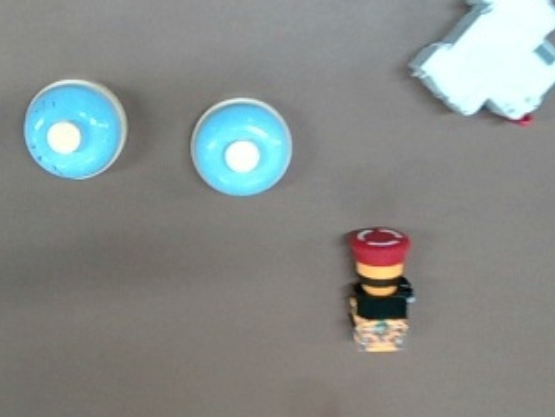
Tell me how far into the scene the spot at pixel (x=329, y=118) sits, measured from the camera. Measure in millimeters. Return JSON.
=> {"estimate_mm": 456}
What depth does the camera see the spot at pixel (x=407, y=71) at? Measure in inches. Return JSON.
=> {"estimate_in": 17.7}
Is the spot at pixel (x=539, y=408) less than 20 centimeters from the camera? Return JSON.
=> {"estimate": false}
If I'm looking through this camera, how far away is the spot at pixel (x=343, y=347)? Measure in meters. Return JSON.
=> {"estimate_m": 0.496}
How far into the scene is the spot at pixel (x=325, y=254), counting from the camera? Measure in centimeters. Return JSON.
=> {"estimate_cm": 47.8}
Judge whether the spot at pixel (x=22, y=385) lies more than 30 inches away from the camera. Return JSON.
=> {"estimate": false}
